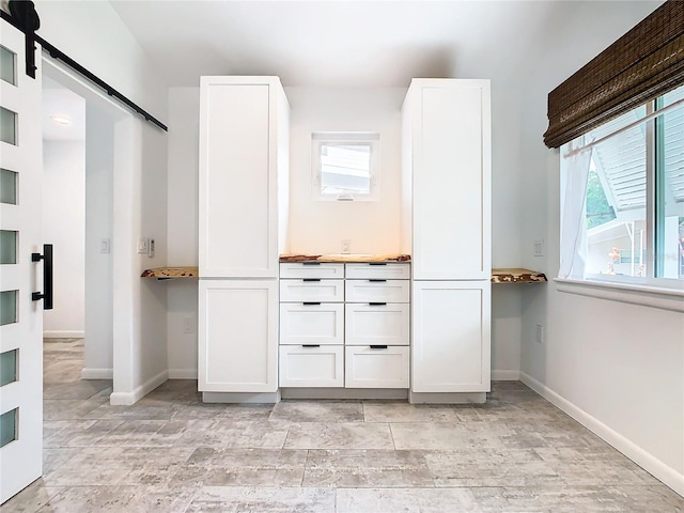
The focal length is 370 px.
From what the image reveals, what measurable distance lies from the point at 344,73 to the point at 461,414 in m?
2.56

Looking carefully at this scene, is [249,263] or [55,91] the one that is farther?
[55,91]

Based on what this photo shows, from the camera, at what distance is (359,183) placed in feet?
10.1

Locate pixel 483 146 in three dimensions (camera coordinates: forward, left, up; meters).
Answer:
(2.42, -0.93, 0.72)

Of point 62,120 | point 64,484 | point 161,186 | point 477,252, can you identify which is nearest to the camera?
point 64,484

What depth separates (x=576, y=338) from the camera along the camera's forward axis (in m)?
2.25

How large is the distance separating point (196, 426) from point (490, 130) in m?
2.60

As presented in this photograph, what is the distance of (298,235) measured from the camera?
3.00 metres

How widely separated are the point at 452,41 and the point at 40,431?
10.6 feet

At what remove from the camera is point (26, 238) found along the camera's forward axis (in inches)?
62.6

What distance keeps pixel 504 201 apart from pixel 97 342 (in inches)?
136

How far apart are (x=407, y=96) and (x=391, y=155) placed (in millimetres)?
494

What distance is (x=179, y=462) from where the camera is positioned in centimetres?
177

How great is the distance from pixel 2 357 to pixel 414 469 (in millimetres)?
1836

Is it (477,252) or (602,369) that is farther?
(477,252)

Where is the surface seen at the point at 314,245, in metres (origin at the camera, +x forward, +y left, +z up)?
(3.00, 0.22, 0.09)

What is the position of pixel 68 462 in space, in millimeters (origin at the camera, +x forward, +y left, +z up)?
(1770, 1316, -992)

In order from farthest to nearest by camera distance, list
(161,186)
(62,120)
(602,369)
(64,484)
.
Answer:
(62,120) → (161,186) → (602,369) → (64,484)

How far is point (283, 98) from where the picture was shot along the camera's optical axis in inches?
105

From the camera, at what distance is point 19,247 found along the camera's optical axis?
1.56 meters

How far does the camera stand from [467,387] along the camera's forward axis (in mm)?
2439

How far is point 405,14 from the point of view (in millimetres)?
2383

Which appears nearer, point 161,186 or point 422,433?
point 422,433
